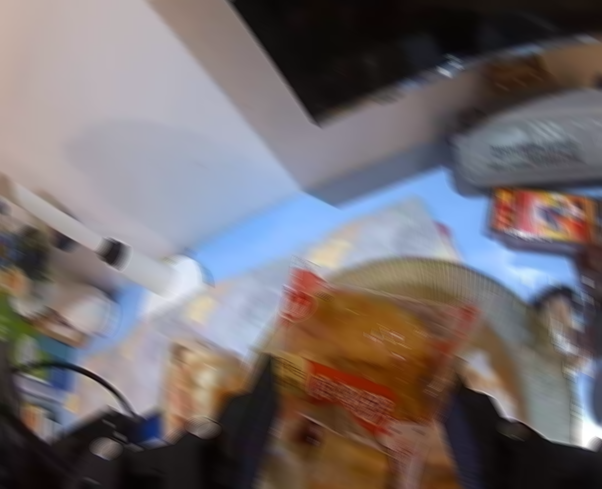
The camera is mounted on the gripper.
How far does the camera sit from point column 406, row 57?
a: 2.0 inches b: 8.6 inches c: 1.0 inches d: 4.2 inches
b
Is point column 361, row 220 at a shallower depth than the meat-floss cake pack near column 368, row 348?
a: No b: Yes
a
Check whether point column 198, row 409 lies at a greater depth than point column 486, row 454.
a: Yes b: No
a
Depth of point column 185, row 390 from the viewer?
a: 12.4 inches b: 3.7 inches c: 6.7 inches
c
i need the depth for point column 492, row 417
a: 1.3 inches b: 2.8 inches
b
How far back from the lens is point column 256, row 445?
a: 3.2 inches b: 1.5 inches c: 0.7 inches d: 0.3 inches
a
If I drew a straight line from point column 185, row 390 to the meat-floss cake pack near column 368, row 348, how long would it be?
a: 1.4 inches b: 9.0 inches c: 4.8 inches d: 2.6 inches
c
